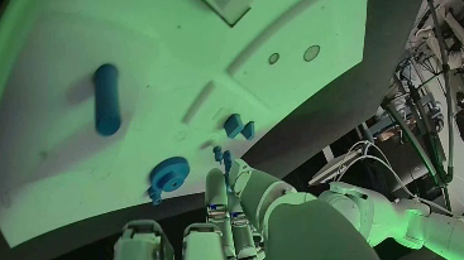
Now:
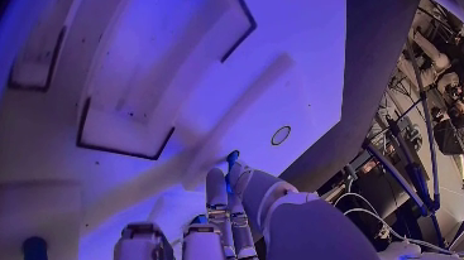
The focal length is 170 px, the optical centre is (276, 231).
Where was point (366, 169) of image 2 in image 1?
[383, 137]
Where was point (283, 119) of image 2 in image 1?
[316, 38]
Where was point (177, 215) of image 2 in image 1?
[219, 105]
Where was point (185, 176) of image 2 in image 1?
[236, 63]
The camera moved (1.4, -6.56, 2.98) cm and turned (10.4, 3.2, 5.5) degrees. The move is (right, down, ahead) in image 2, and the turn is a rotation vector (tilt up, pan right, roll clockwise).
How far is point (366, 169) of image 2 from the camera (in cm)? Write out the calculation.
In image 1: (383, 137)
Lens distortion: too large to triangulate
Depth ~ 139.1 cm
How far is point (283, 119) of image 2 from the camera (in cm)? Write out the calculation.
In image 1: (316, 38)
Lens distortion: too large to triangulate
Depth ~ 14.2 cm
